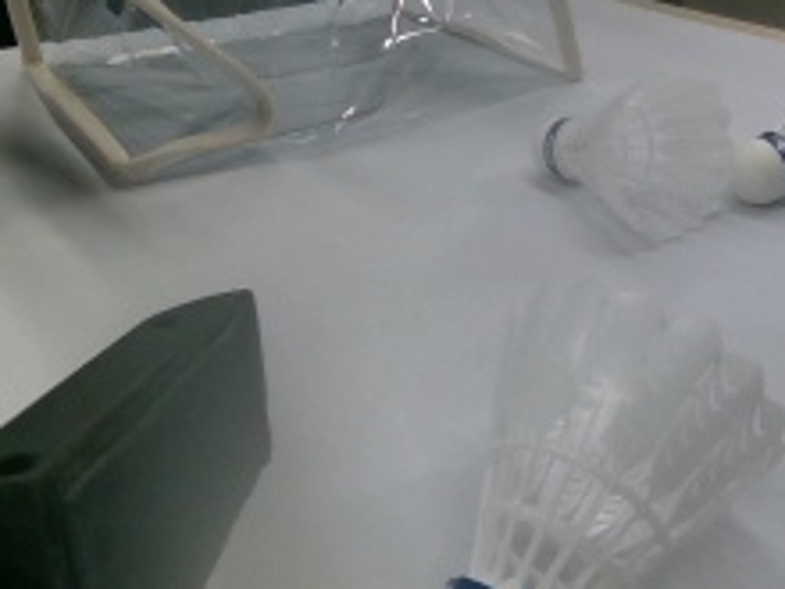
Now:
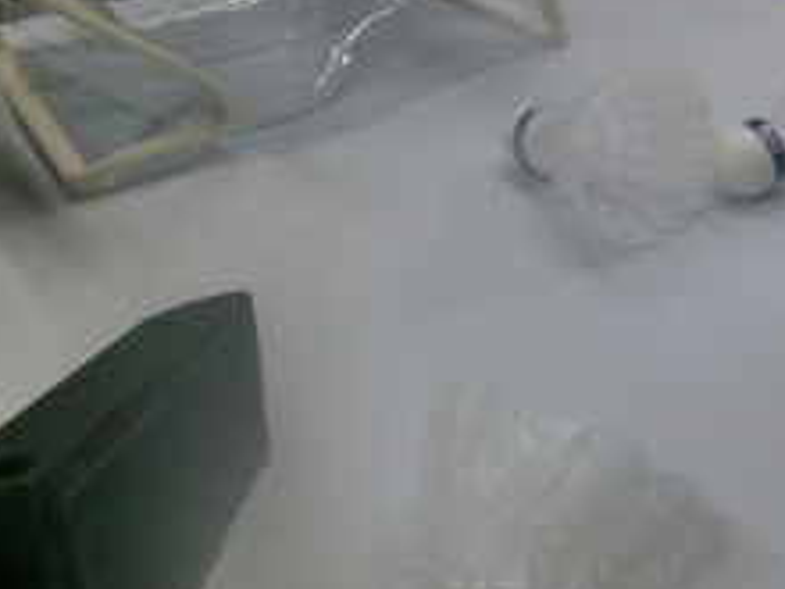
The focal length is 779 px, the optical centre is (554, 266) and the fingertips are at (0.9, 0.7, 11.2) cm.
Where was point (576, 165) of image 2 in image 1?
[607, 165]
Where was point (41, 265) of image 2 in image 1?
[92, 241]
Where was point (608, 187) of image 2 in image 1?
[632, 191]
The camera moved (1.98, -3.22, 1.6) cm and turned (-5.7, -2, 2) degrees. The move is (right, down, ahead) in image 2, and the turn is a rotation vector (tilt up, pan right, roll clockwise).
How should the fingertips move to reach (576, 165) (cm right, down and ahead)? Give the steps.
In image 1: (607, 165)
Lens distortion: small
Corrected for the turn = (607, 165) rotated by (5.7, 2, -2) degrees = (631, 82)
Parallax in y = 82 - 165 = -83 px
Pixels from centre = 82 - 266 = -184 px
Depth = (focal length * move down - pixels from centre * move ahead) / parallax = (779 * (-3.22) - (-184) * 1.6) / (-83) = (-2508.38 - (-294.4)) / (-83) = -2213.98 / (-83) = 26.7 cm
Right of the camera = (x - centre x) * depth / focal length = (576 - 554) * 26.7 / 779 = 0.8 cm
Down from the camera = (y - centre y) * depth / focal length = (165 - 266) * 26.7 / 779 = -3.5 cm
Offset = (right, down, depth) - fingertips = (0.8, -3.5, 26.7) - (0.9, 0.7, 11.2) = (-0.1, -4.2, 15.5) cm
Would closing now pinch that exact spot? no
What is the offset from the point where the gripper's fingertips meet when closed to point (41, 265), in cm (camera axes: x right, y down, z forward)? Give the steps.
In image 1: (92, 241)
Lens distortion: small
Corrected for the turn = (92, 241) rotated by (5.7, 2, -2) degrees = (123, 180)
Parallax in y = 180 - 265 = -85 px
Pixels from centre = 180 - 266 = -86 px
Depth = (focal length * move down - pixels from centre * move ahead) / parallax = (779 * (-3.22) - (-86) * 1.6) / (-85) = (-2508.38 - (-137.6)) / (-85) = -2370.78 / (-85) = 27.9 cm
Right of the camera ~ -18.6 cm
Down from the camera ~ 0.0 cm
Offset = (right, down, depth) - fingertips = (-18.6, 0.0, 27.9) - (0.9, 0.7, 11.2) = (-19.5, -0.7, 16.7) cm
Would closing now pinch that exact spot? no
